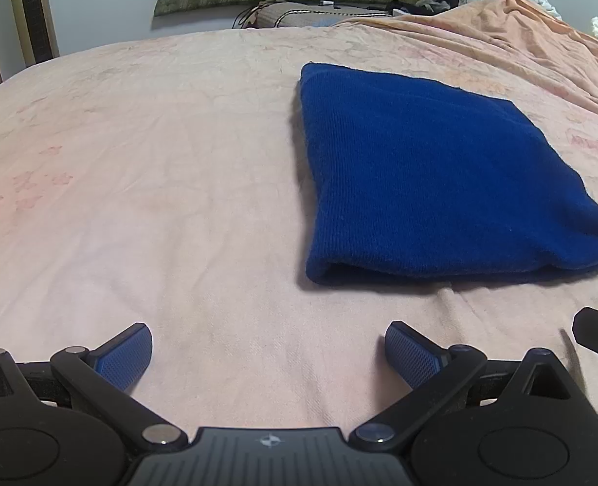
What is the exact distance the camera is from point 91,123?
12.30 inches

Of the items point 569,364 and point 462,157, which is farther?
point 462,157

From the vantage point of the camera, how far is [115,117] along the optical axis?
32.1 centimetres

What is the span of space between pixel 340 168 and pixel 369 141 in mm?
35

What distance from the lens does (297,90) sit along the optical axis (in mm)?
365

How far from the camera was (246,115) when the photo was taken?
0.31 metres

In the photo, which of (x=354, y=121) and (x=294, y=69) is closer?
(x=354, y=121)

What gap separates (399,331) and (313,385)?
0.131ft

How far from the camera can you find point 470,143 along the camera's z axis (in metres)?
0.23

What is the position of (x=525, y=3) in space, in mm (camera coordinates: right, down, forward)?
(557, -564, 603)

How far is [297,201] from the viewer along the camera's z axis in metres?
0.22

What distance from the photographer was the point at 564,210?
186 millimetres

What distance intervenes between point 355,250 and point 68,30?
153.4 cm

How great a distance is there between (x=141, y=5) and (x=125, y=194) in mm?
1343

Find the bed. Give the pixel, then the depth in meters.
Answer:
(126, 158), 0.259 meters

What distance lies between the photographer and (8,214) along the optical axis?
0.21 meters

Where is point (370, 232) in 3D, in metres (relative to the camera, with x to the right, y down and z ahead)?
(0.033, -0.005, 0.166)

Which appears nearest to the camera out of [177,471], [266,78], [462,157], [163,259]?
[177,471]
